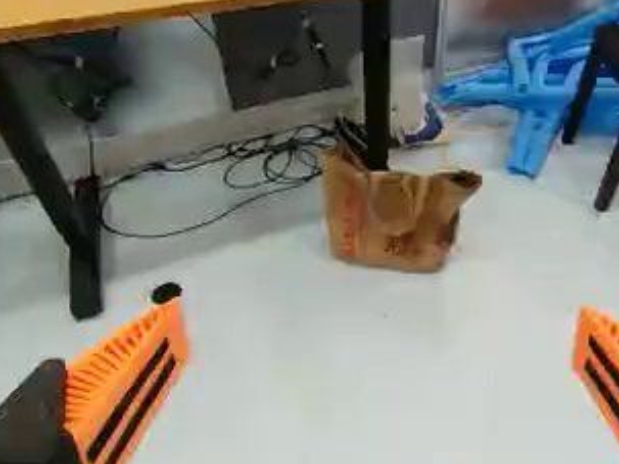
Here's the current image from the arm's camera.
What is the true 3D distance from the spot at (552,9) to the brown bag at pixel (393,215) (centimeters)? Looks like 140.2 cm.
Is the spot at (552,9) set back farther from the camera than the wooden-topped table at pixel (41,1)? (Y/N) Y
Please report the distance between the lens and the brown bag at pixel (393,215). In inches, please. 47.5 in, roughly.
